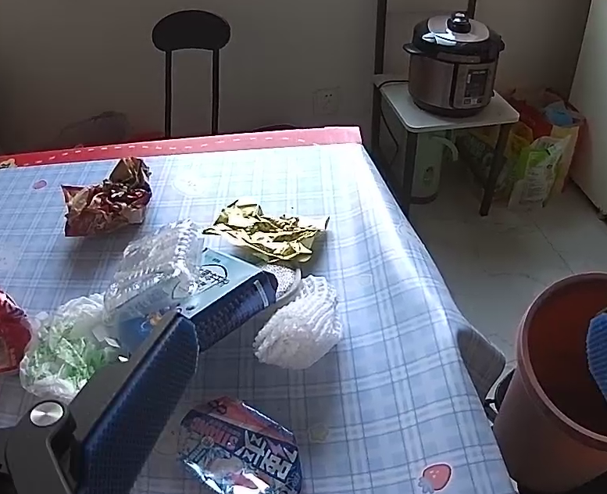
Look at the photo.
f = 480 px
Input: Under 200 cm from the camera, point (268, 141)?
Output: yes
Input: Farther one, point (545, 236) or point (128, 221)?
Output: point (545, 236)
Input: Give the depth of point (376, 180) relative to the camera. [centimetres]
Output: about 68 cm
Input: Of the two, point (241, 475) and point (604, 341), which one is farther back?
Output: point (241, 475)
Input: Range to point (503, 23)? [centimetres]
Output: about 152 cm
